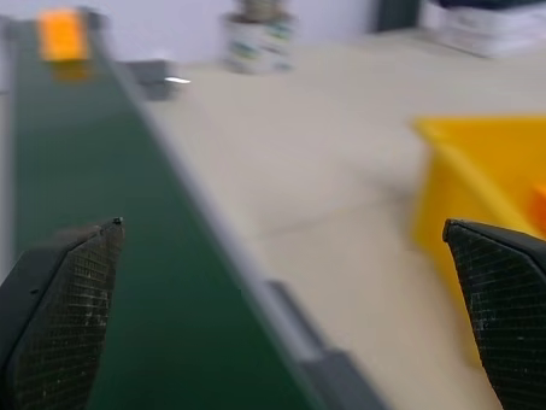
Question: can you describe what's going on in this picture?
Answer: a gripper with two dark, ridged fingers is held over a work area, with a long green conveyor-like surface running along the left. there's a small orange object at the far end of it and a yellow bin on the right. the background is blurry, with a pale floor and a few items near the wall.

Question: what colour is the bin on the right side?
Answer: the bin on the right is yellow.

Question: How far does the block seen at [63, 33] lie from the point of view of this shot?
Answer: 41.5 cm or so.

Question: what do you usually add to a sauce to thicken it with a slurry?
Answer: cornstarch mixed with cold water

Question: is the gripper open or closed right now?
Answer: it's open

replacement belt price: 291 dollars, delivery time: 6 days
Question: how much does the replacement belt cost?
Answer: the replacement belt costs 291 dollars.

